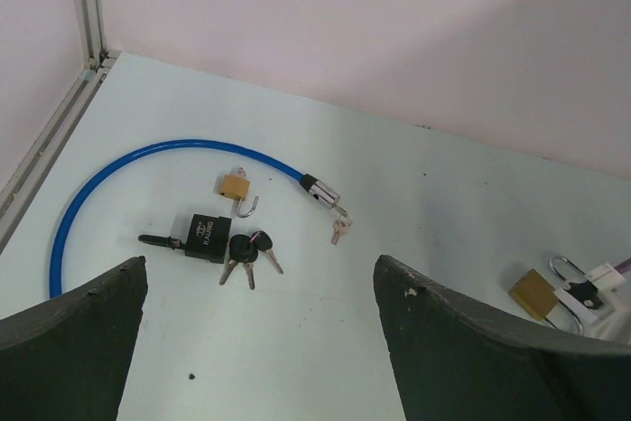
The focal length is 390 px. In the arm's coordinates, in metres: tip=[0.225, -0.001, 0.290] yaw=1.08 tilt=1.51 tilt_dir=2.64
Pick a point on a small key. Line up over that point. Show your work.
Small key: pixel (338, 226)
Going straight down, the gripper lands at: (204, 410)
Gap right in the picture ≈ 0.165 m
Gap up in the picture ≈ 0.240 m
Picture right, in the arm's axes = (cos(yaw), sin(yaw)) = (cos(1.08), sin(1.08)) = (0.471, 0.882)
Picture up, in the arm's axes = (-sin(yaw), cos(yaw)) = (-0.882, 0.471)
Move = gap right × picture right + gap up × picture up = 0.165 × (0.471, 0.882) + 0.240 × (-0.882, 0.471) = (-0.134, 0.259) m
New position = tip + move = (0.225, -0.001) + (-0.134, 0.259) = (0.091, 0.258) m
Length of the move = √((-0.134)² + 0.259²) = 0.292 m
Lined up before moving (within 0.02 m)? 0.292 ≥ 0.02, so no
